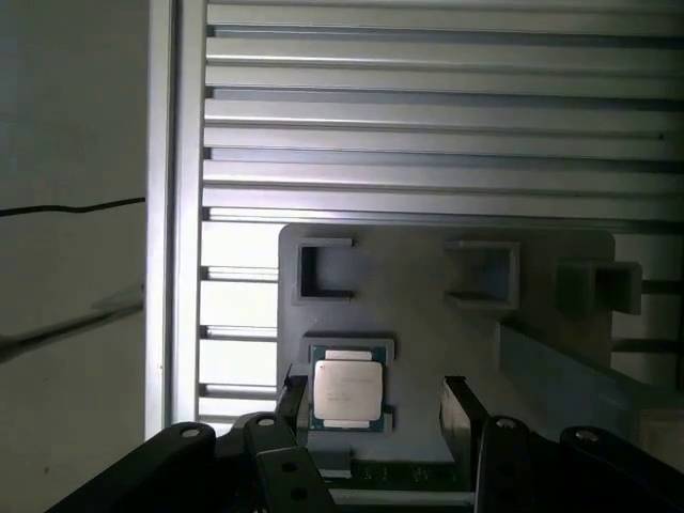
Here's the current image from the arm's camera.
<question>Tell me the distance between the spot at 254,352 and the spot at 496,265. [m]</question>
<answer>Going straight from the spot at 254,352 to the spot at 496,265 covers 0.164 metres.</answer>
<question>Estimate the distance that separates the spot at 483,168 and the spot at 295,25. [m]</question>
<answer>A straight line from the spot at 483,168 to the spot at 295,25 would be 0.154 metres long.</answer>
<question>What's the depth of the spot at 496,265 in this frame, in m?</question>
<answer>The spot at 496,265 appears at a camera distance of 0.252 metres.</answer>
